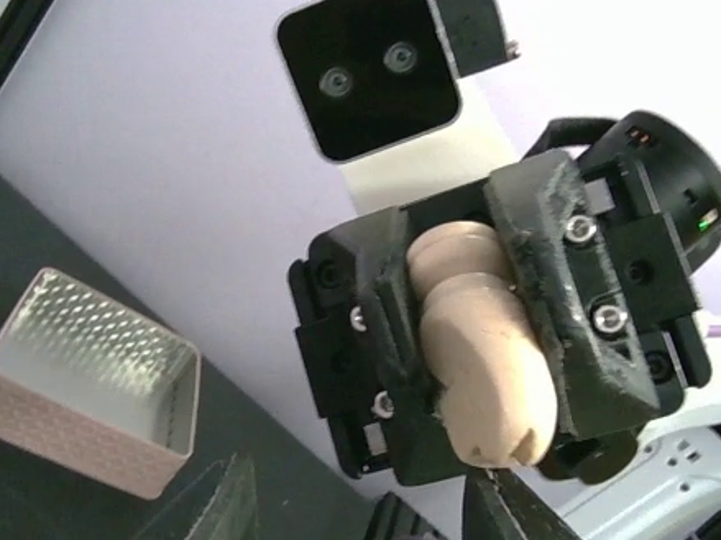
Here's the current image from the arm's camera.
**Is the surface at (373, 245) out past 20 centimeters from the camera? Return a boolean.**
False

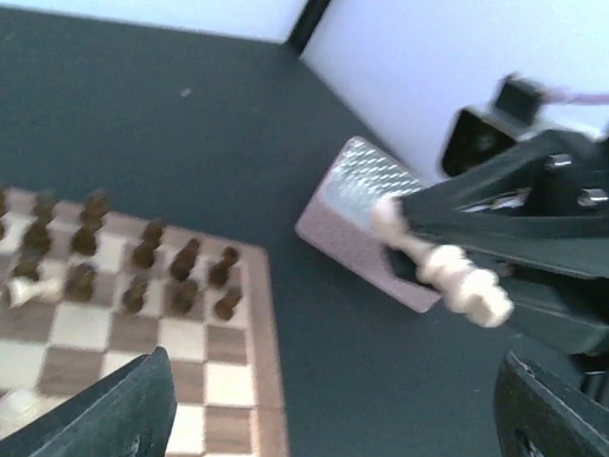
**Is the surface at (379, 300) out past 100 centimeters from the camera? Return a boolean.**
False

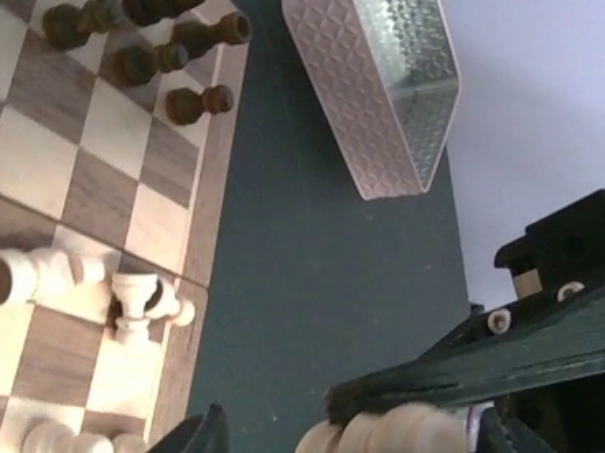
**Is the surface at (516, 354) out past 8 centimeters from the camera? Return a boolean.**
True

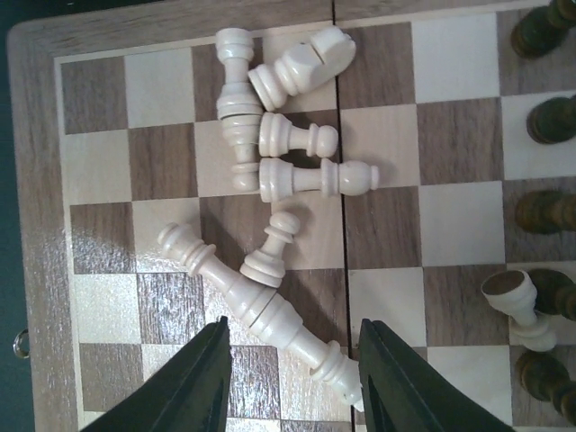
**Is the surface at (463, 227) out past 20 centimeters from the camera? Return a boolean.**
False

